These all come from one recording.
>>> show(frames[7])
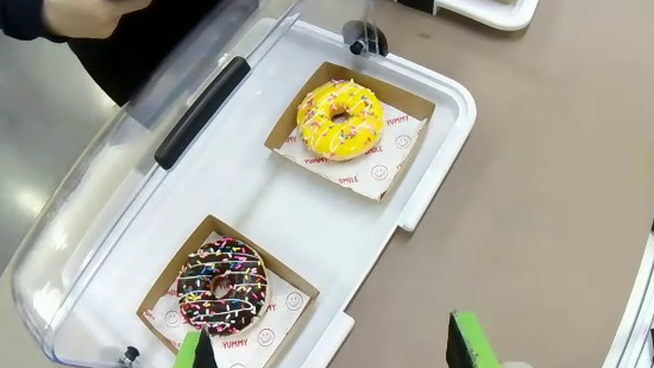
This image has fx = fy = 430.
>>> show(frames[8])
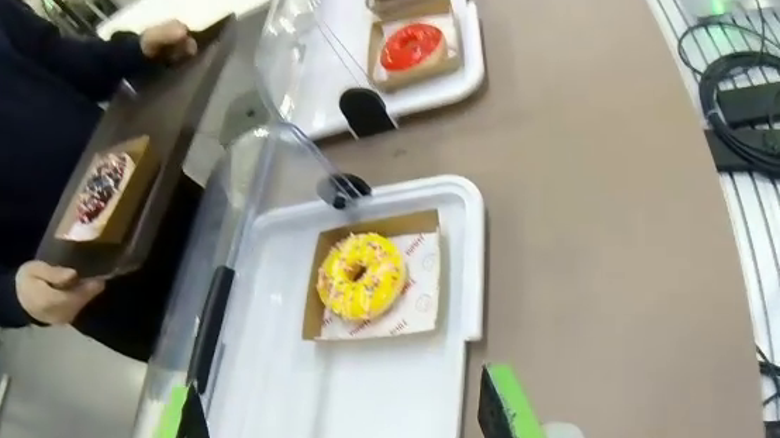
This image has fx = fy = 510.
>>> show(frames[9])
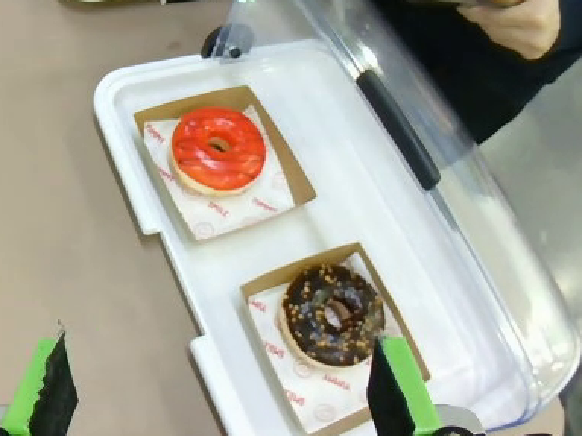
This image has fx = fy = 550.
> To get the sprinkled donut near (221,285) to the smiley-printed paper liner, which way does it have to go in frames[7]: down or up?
down
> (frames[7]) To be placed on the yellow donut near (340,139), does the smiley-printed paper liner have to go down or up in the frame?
up
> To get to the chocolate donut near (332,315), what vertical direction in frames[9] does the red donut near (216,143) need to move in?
down
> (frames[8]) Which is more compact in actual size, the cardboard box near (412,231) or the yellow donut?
the yellow donut
